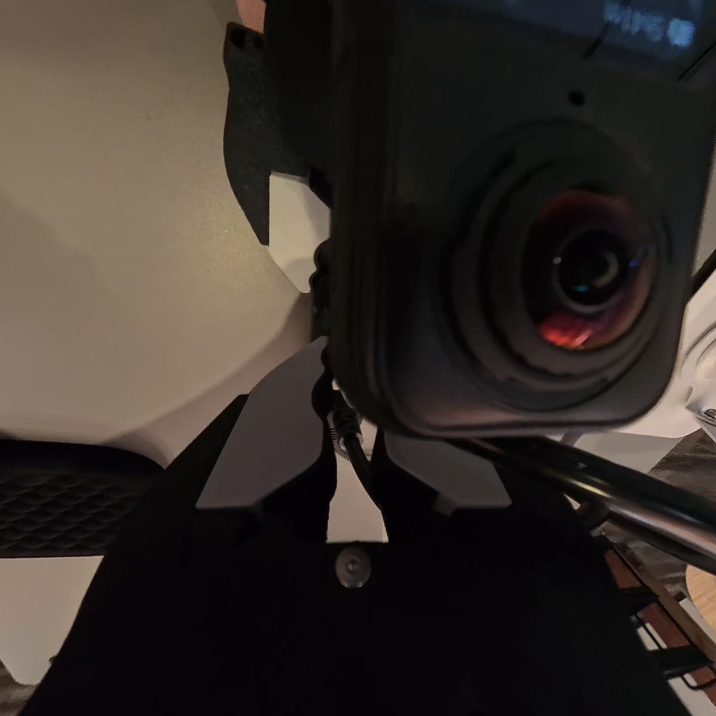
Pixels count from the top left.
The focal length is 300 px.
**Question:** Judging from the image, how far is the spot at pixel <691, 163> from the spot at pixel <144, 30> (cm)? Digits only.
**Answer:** 20.0

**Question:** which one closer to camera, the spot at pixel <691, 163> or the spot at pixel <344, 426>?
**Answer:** spot at pixel <691, 163>

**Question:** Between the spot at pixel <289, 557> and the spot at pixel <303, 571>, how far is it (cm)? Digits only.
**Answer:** 0.4

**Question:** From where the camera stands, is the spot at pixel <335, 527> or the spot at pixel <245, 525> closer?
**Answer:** spot at pixel <245, 525>

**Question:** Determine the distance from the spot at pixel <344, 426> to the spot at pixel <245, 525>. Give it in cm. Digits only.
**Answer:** 11.1

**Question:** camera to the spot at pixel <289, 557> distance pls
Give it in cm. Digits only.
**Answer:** 5.2

